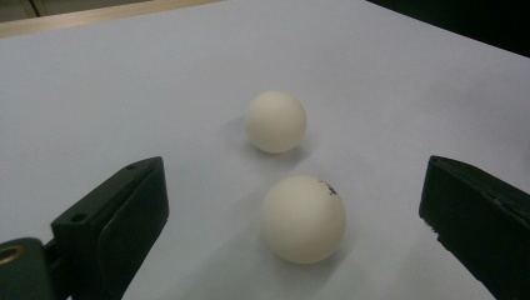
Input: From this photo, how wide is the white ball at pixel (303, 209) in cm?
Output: roughly 3.5 centimeters
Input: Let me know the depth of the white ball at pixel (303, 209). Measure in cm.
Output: roughly 10.9 centimeters
